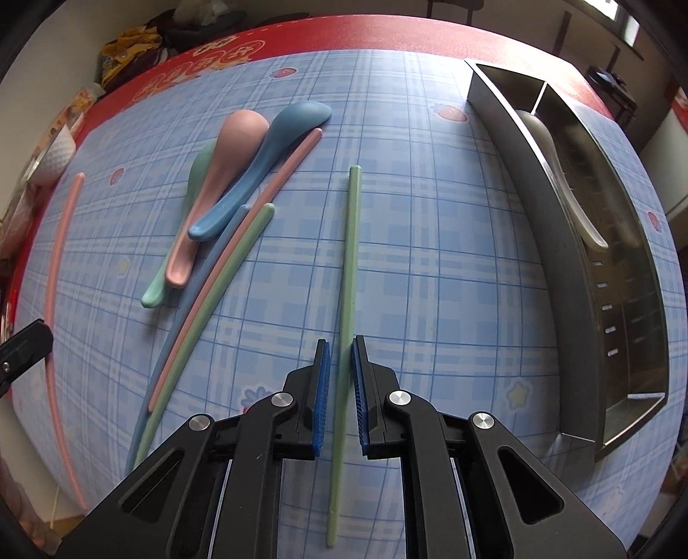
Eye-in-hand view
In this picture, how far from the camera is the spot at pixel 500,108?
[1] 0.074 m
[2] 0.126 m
[2] 0.126 m
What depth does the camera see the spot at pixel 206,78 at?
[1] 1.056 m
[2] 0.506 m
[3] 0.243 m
[3] 0.243 m
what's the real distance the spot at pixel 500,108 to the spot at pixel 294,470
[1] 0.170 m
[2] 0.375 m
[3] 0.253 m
[3] 0.253 m
